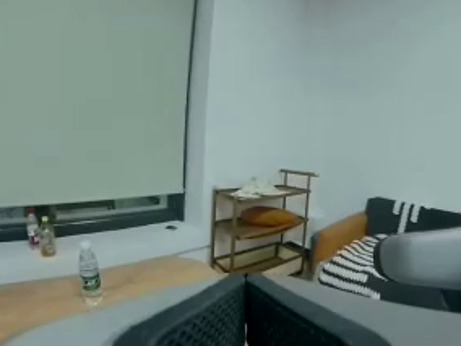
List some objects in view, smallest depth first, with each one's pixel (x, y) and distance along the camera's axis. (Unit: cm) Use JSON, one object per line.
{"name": "clear plastic water bottle", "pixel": [88, 268], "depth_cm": 69.6}
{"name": "orange cushion", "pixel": [268, 216], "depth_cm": 167.1}
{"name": "wooden shelf cart", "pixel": [296, 184], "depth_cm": 211.7}

